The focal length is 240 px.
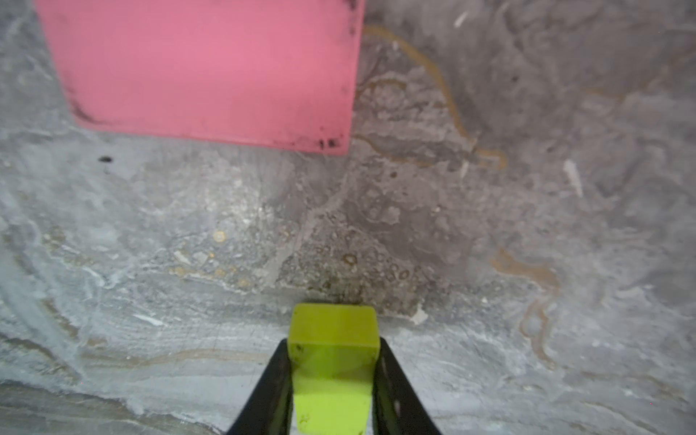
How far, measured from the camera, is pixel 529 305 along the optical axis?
9.4 centimetres

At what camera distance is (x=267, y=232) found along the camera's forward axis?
8.2 cm

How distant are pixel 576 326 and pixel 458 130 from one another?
0.096m

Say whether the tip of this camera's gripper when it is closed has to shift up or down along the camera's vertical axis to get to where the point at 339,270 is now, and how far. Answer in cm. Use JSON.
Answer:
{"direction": "up", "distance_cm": 3.2}

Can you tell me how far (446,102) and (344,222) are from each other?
4.2 centimetres

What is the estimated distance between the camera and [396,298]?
0.094 metres

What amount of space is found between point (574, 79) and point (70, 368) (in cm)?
22.1

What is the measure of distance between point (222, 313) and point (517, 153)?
0.115 meters

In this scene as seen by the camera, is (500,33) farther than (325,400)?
No

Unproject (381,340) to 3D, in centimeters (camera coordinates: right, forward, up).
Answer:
(1.7, 9.0, -4.3)

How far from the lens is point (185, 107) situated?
2.07 inches

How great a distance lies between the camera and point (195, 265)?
0.291ft

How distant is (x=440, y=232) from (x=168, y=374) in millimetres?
139

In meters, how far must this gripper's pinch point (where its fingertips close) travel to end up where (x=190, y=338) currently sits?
0.065

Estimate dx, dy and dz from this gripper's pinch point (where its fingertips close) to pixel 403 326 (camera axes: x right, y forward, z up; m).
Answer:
(0.028, 0.005, 0.008)

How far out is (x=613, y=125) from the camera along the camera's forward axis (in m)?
0.065

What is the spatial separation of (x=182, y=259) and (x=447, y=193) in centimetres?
9.2

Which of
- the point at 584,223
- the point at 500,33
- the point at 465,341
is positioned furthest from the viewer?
the point at 465,341

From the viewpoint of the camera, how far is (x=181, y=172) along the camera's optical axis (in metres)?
0.073

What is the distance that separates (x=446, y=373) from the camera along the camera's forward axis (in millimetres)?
114

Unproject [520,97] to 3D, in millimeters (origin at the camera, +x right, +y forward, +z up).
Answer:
(48, 63, 28)

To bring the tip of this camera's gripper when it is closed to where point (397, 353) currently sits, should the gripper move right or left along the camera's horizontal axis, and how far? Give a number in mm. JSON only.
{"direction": "right", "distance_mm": 27}

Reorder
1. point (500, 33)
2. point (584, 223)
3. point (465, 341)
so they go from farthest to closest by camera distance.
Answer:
1. point (465, 341)
2. point (584, 223)
3. point (500, 33)

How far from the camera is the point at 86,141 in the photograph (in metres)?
0.070

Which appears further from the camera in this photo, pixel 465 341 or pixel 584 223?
pixel 465 341

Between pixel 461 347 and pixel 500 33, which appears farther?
pixel 461 347

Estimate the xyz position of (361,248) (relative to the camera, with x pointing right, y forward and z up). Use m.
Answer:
(0.009, 0.084, -0.011)
